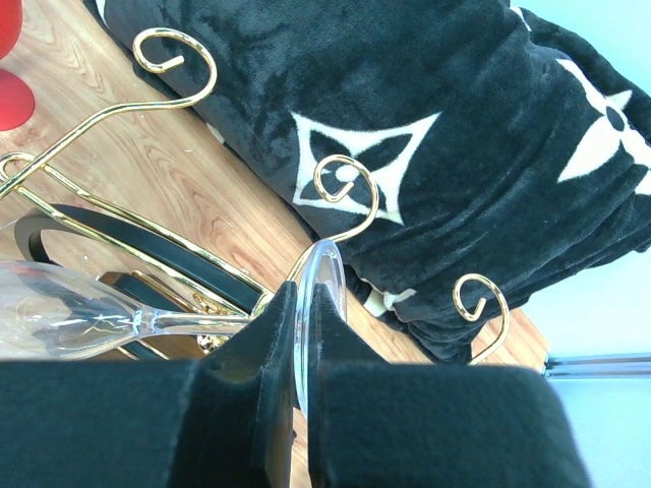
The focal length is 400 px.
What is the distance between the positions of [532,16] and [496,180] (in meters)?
0.23

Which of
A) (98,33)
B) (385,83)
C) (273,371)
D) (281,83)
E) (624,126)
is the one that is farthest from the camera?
(98,33)

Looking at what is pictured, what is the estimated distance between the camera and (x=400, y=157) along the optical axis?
0.36 meters

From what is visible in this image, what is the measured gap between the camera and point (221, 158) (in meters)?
0.51

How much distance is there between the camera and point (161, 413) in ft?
0.10

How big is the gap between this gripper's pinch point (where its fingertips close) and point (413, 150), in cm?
24.3

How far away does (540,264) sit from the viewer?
38.6 cm

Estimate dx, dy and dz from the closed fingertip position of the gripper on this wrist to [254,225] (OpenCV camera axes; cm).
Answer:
(-8.0, -4.0, 35.7)

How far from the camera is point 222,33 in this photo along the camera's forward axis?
1.181 ft

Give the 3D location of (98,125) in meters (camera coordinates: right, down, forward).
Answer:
(-0.252, -0.130, 0.440)

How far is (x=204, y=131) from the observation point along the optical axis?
508 millimetres

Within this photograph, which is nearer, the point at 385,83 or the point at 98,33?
the point at 385,83

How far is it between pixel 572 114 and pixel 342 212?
231mm

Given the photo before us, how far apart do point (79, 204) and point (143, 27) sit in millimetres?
194

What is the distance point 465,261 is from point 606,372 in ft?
1.71

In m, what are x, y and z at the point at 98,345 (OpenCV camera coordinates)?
(-0.097, 0.045, 0.169)

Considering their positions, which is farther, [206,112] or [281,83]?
[206,112]

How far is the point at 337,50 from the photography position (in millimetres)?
333

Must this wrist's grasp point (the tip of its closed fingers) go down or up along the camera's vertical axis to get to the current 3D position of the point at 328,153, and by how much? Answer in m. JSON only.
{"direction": "up", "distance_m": 0.104}

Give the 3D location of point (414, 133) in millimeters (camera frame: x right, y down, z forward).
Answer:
(81, -94, 346)

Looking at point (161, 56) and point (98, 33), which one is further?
point (98, 33)

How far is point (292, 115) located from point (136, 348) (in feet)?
0.84

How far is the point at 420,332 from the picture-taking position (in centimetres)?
53.3

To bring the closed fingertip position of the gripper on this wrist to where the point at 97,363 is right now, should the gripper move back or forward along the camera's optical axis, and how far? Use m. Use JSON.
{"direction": "back", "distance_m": 0.116}

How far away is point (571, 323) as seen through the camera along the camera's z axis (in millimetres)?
707

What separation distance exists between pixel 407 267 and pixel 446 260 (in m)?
0.04

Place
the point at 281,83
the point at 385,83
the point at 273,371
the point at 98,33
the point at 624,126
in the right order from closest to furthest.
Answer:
the point at 273,371 < the point at 385,83 < the point at 281,83 < the point at 624,126 < the point at 98,33
